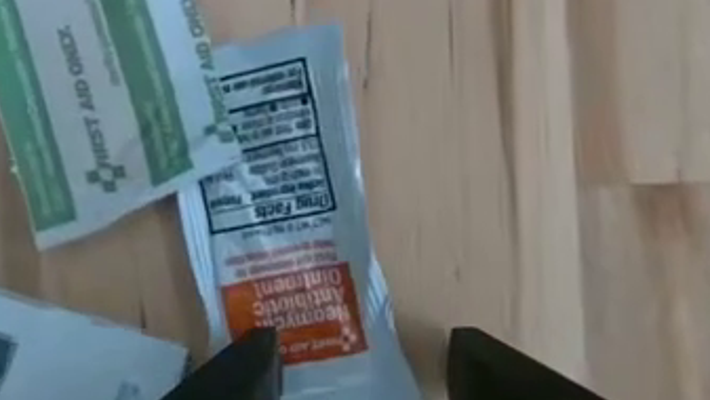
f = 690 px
From the lens, the orange label at column 298, row 312 is about 4 inches away.
The 3D distance between the orange label at column 298, row 312 and point column 649, row 165 comes to 2 inches.
The estimated depth of point column 24, row 211 from the camera is 3 inches.
As far as I can tell, point column 249, row 87 is 4 inches from the camera.
The z-distance from the camera to point column 296, row 53 is 4 inches.
